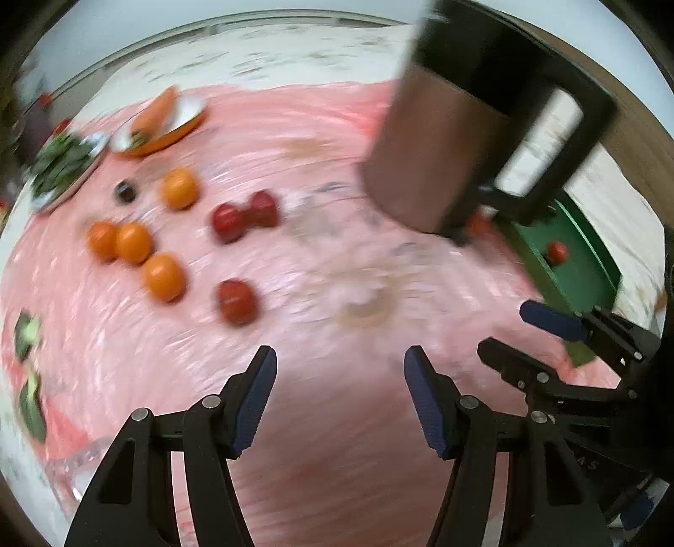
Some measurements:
Tell me how far into the scene the spot at pixel (311, 192) sits, measured from the camera. Use mm. Digits only.
Answer:
249
What is the direct line distance between the spot at pixel (536, 311) and the spot at pixel (364, 193)? Use mm. Digits only.
Answer:
206
How far off is the spot at pixel (434, 266) from the spot at pixel (166, 312)? Use mm. Digits only.
Answer:
239
